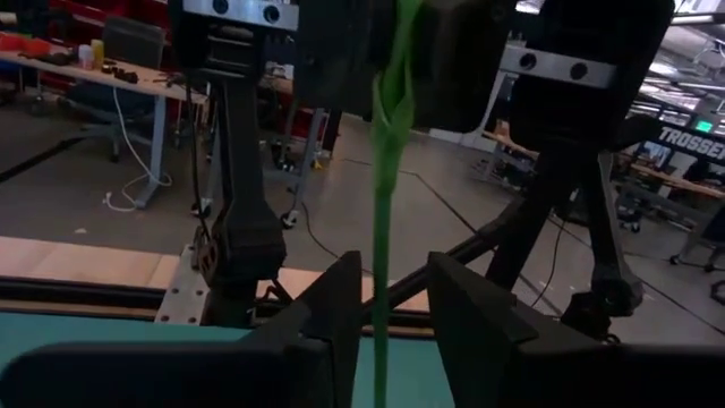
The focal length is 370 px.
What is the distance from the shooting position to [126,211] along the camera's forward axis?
2.33m

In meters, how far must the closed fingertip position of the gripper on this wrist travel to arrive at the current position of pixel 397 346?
0.44

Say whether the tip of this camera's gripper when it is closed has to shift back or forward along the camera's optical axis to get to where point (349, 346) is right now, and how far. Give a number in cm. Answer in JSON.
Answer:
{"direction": "back", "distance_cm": 2.8}

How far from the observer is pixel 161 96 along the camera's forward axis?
248.4 cm

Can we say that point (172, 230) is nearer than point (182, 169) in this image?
Yes

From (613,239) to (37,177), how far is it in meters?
3.16

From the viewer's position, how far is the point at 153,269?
0.54m

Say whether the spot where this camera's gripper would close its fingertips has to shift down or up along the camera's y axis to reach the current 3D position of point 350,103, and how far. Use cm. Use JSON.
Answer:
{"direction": "up", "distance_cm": 5.5}

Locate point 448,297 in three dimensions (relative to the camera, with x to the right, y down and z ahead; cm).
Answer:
(1.9, 2.1, 8.4)

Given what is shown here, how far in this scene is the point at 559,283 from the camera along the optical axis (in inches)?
123.59

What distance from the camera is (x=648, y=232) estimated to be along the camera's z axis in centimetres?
512.8

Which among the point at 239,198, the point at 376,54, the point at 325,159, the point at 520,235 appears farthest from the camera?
the point at 325,159

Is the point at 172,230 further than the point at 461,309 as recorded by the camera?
Yes

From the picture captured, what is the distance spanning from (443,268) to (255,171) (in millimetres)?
371

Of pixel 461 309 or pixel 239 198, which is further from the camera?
pixel 239 198

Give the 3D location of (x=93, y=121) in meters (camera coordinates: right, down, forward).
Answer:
(-2.598, -0.818, 3.471)

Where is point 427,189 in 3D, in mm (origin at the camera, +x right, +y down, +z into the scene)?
(767, -215, 4506)

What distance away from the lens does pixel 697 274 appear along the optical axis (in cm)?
425.6

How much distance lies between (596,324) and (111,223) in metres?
2.46

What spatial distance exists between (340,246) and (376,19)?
265.5cm

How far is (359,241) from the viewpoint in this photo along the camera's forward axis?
2.83 meters

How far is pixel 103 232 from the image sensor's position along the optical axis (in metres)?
2.07

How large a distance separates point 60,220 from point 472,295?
103.89 inches

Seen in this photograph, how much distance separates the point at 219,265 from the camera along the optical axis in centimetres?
40.2

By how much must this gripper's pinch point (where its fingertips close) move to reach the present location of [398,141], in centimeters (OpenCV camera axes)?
(-0.3, -3.4, -2.9)

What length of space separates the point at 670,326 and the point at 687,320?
38.0cm

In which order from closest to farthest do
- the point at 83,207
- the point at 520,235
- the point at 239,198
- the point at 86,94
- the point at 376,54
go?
the point at 376,54 < the point at 239,198 < the point at 520,235 < the point at 83,207 < the point at 86,94
